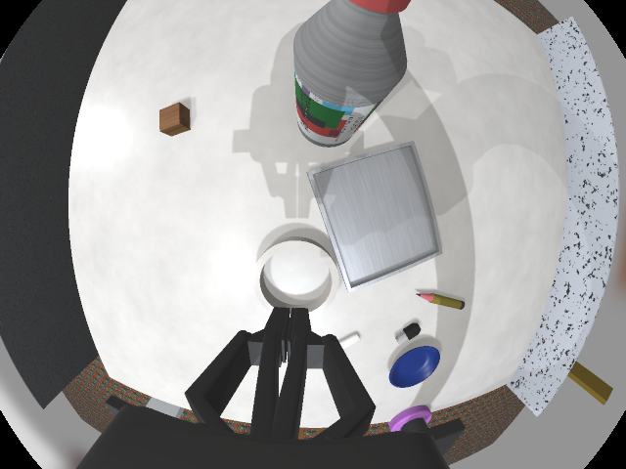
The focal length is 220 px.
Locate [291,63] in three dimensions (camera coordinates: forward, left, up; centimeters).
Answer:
(21.0, 2.5, 20.4)

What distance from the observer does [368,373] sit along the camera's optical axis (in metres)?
0.284

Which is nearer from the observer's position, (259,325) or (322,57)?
(322,57)

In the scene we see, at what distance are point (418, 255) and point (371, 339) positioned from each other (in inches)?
5.06

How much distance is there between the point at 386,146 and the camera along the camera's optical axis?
0.233 m

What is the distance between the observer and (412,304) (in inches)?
10.52

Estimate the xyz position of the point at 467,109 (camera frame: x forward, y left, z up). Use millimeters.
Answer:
(227, -217, 176)

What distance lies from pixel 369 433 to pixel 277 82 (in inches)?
101.11

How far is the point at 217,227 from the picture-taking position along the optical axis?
239mm

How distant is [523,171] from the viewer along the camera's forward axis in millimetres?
245

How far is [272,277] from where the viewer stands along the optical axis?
0.824 feet

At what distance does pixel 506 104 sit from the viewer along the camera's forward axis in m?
0.225

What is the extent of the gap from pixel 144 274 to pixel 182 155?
6.62 inches

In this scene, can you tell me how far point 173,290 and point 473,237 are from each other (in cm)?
41.6

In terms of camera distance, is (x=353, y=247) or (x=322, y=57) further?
(x=353, y=247)

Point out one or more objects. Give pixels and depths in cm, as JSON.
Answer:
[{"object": "tray", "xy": [377, 213], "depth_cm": 24.2}, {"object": "bowl", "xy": [414, 366], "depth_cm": 28.4}, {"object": "USB stick", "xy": [349, 341], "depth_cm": 26.3}, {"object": "bottle", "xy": [346, 66], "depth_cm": 8.4}, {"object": "plug", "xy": [408, 332], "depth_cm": 26.0}, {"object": "marker", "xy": [442, 300], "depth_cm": 25.5}]

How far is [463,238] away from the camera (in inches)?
10.10

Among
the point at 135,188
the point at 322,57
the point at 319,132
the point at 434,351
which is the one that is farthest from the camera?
the point at 434,351
